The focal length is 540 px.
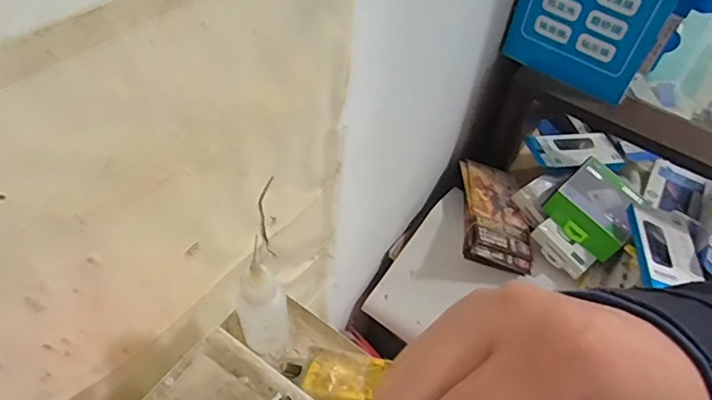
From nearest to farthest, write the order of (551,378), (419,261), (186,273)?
1. (551,378)
2. (186,273)
3. (419,261)

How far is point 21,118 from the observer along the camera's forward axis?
277mm

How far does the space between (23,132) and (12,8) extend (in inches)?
2.47

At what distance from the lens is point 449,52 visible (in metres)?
0.79

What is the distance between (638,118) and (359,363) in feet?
2.31

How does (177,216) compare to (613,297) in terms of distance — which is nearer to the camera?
(613,297)

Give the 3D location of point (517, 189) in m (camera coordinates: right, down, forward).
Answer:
(0.307, -0.020, 1.018)

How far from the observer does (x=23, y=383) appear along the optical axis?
37.5cm

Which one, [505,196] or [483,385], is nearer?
[483,385]

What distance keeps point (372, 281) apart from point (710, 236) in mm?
579

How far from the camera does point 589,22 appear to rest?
810 mm

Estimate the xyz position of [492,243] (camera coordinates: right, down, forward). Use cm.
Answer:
(22.9, 7.4, 90.1)

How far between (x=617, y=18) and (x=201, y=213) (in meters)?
0.68

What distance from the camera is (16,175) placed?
29.4 centimetres

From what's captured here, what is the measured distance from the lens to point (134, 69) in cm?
31.8

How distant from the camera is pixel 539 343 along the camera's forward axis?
14.3 cm

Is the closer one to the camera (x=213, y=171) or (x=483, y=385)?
(x=483, y=385)

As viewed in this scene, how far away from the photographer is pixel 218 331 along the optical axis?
35.8cm

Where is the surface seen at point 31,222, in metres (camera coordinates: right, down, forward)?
(-0.186, 0.013, 0.317)

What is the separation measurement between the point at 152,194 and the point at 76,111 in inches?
3.78

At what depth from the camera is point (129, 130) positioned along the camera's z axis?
0.34 m

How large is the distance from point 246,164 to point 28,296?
0.596ft

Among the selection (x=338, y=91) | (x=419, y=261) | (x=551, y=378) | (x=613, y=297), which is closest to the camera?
(x=551, y=378)
